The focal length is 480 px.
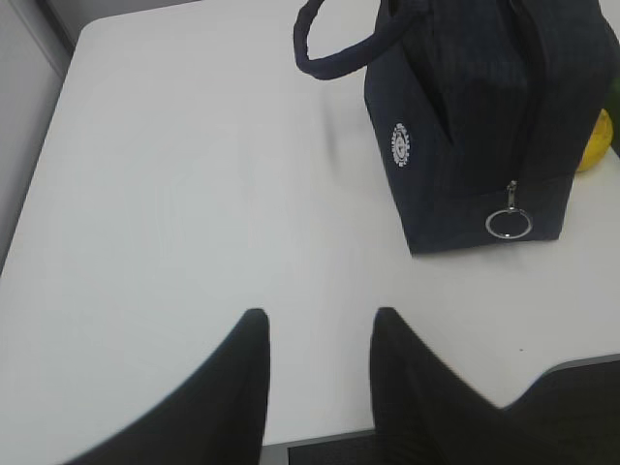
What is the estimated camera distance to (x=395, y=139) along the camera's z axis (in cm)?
40.6

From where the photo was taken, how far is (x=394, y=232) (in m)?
0.422

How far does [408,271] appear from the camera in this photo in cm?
39.7

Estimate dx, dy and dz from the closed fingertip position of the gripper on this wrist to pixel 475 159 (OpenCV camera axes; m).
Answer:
(0.104, -0.073, 0.190)

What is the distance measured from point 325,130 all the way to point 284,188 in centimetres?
8.7

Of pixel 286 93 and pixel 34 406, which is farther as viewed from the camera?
pixel 286 93

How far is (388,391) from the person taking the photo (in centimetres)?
9.4

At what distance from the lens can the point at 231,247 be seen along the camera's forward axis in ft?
1.439

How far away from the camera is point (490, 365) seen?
0.344m

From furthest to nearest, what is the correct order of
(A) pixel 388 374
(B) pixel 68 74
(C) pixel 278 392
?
(B) pixel 68 74
(C) pixel 278 392
(A) pixel 388 374

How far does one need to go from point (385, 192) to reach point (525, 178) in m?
0.146

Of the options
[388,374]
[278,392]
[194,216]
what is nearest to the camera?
[388,374]

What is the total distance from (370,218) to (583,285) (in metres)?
0.176

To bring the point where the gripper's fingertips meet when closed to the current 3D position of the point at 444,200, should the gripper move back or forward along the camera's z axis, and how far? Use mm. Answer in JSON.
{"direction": "forward", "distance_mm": 218}

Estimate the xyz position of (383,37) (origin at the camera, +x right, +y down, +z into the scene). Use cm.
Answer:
(4.8, -11.8, 31.4)

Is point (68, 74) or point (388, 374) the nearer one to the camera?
point (388, 374)

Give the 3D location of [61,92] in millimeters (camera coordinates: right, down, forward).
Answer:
(-324, -162, 627)

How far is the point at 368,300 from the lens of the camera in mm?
387

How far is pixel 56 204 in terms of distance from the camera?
504mm

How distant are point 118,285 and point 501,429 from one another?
41.6 centimetres

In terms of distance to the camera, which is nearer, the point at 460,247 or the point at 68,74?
the point at 460,247

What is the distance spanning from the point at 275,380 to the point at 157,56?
0.474 m

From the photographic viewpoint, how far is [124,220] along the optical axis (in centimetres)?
47.7

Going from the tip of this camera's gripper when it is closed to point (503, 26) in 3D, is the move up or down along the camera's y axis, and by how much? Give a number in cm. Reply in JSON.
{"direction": "up", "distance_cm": 14.7}

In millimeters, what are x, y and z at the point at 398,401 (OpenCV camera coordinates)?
(16, 33, 86)

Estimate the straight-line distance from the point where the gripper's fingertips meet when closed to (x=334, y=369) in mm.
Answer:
252

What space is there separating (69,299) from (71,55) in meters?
0.450
